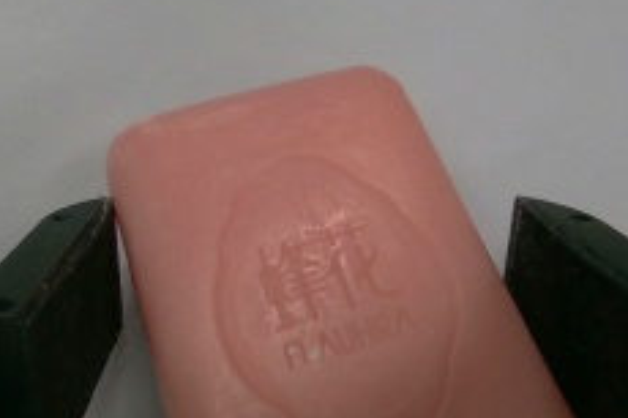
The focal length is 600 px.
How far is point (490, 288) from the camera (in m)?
0.081
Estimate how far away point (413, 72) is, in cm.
13.5
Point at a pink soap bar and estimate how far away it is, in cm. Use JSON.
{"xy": [367, 411], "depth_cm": 8.0}
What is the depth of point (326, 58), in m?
0.136
